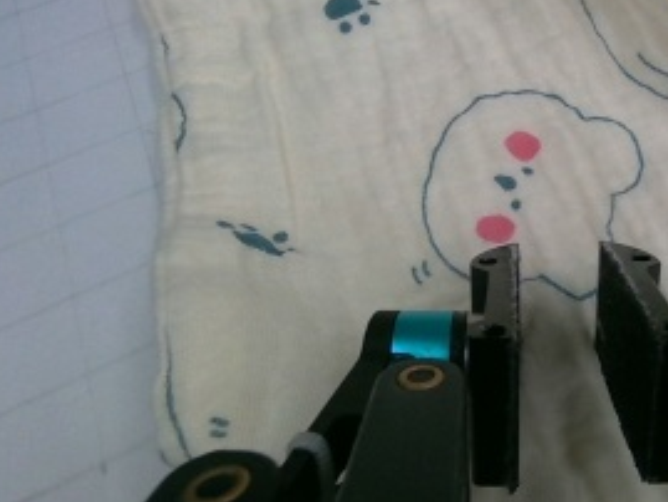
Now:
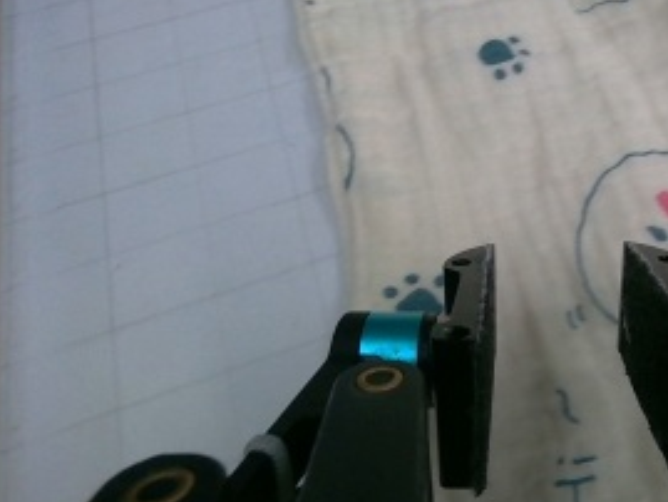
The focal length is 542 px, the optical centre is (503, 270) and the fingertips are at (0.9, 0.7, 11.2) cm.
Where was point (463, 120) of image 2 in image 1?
[306, 79]
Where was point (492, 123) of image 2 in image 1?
[337, 79]
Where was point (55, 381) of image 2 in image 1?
out of view
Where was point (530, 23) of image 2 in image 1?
out of view
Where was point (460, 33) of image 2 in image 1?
out of view
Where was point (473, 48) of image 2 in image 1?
[319, 3]
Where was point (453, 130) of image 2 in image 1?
[296, 90]
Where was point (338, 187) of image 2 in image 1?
[170, 151]
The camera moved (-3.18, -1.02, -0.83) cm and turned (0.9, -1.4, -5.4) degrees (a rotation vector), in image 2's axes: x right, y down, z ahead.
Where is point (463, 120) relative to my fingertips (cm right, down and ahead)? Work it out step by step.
In image 1: (306, 79)
Lens distortion: small
With the camera's turn undone = (306, 79) rotated by (-0.9, 1.4, 5.4) degrees = (340, 73)
Disparity in x = 340 - 463 = -123 px
Pixels from centre = 340 - 503 = -163 px
Depth = (focal length * move right - pixels from centre * move ahead) / disparity = (542 * (-3.18) - (-163) * (-0.83)) / (-123) = (-1723.56 - 135.29) / (-123) = -1858.85 / (-123) = 15.1 cm
Right of the camera = (x - centre x) * depth / focal length = (463 - 503) * 15.1 / 542 = -1.1 cm
Down from the camera = (y - centre y) * depth / focal length = (120 - 270) * 15.1 / 542 = -4.2 cm
Offset = (right, down, depth) - fingertips = (-1.1, -4.2, 15.1) - (0.9, 0.7, 11.2) = (-2.0, -4.9, 3.9) cm
Between the fingers? no
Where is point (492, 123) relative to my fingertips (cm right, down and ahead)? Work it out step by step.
In image 1: (337, 79)
Lens distortion: small
With the camera's turn undone = (337, 79) rotated by (-0.9, 1.4, 5.4) degrees = (370, 76)
Disparity in x = 370 - 492 = -122 px
Pixels from centre = 370 - 503 = -133 px
Depth = (focal length * move right - pixels from centre * move ahead) / disparity = (542 * (-3.18) - (-133) * (-0.83)) / (-122) = (-1723.56 - 110.39) / (-122) = -1833.95 / (-122) = 15.0 cm
Right of the camera = (x - centre x) * depth / focal length = (492 - 503) * 15.0 / 542 = -0.3 cm
Down from the camera = (y - centre y) * depth / focal length = (123 - 270) * 15.0 / 542 = -4.1 cm
Offset = (right, down, depth) - fingertips = (-0.3, -4.1, 15.0) - (0.9, 0.7, 11.2) = (-1.2, -4.8, 3.8) cm
Between the fingers? no
